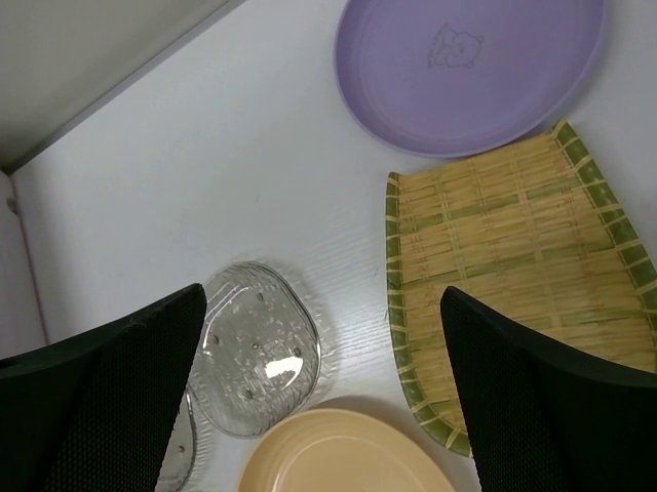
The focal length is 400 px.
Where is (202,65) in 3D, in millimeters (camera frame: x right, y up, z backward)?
(-147, 194, -435)

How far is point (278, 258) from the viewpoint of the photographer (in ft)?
1.22

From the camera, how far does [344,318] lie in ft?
1.12

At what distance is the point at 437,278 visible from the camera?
0.982 ft

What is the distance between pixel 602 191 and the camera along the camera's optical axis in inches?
9.80

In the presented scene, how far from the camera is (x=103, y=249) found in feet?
1.53

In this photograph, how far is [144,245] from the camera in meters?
0.44

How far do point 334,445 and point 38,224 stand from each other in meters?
0.47

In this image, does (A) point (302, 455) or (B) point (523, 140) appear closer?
(B) point (523, 140)

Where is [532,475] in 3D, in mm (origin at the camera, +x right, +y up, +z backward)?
(39, -47, -80)

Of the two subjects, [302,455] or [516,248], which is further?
[302,455]

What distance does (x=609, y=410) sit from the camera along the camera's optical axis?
0.06m

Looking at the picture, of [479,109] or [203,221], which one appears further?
[203,221]

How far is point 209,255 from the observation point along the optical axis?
404 millimetres

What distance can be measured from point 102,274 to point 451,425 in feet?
1.34

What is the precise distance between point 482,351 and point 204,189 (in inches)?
14.41

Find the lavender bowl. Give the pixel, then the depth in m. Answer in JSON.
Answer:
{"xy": [472, 72], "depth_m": 0.316}

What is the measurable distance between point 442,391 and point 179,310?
219mm
